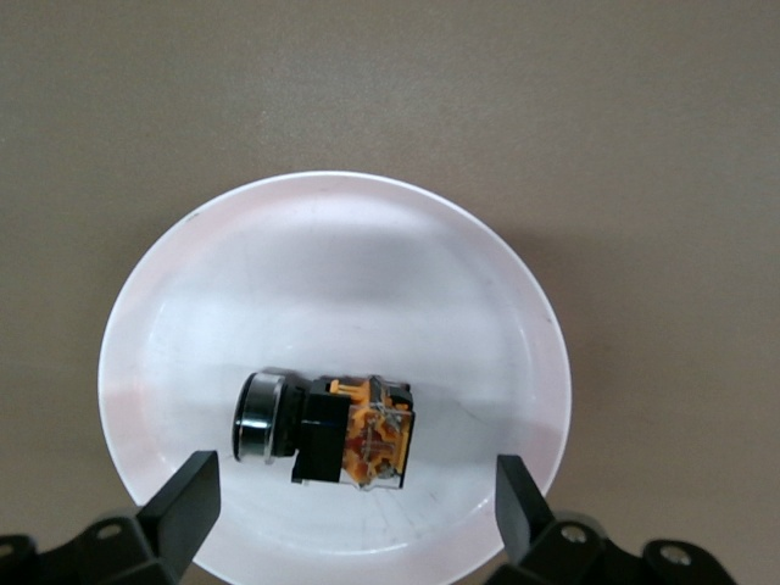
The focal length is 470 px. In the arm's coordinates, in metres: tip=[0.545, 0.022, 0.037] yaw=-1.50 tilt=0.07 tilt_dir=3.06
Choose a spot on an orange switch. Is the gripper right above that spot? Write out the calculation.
Orange switch: at (323, 430)
Going straight down, the gripper lands at: (364, 447)
Gap right in the image ~ -0.014 m
Gap up in the image ~ 0.008 m
Image right, in the arm's axes = (cos(yaw), sin(yaw)) = (cos(-1.50), sin(-1.50)) = (0.071, -0.997)
Image up, in the arm's axes = (-sin(yaw), cos(yaw)) = (0.997, 0.071)
Move = gap right * image right + gap up * image up = -0.014 * (0.071, -0.997) + 0.008 * (0.997, 0.071) = (0.007, 0.015) m
New position = tip + move = (0.545, 0.022) + (0.007, 0.015) = (0.552, 0.037) m
Distance to move = sqrt(0.007**2 + 0.015**2) = 0.017 m
Lined up (within 0.02 m)? 0.017 < 0.02, so yes
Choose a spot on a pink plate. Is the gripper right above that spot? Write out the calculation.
Pink plate: at (328, 243)
Going straight down, the gripper lands at: (364, 447)
Gap right in the image ~ -0.014 m
Gap up in the image ~ 0.075 m
Image right, in the arm's axes = (cos(yaw), sin(yaw)) = (cos(-1.50), sin(-1.50)) = (0.071, -0.997)
Image up, in the arm's axes = (-sin(yaw), cos(yaw)) = (0.997, 0.071)
Move = gap right * image right + gap up * image up = -0.014 * (0.071, -0.997) + 0.075 * (0.997, 0.071) = (0.074, 0.019) m
New position = tip + move = (0.545, 0.022) + (0.074, 0.019) = (0.619, 0.041) m
Distance to move = sqrt(0.074**2 + 0.019**2) = 0.076 m
Lined up (within 0.02 m)? 0.076 >= 0.02, so no
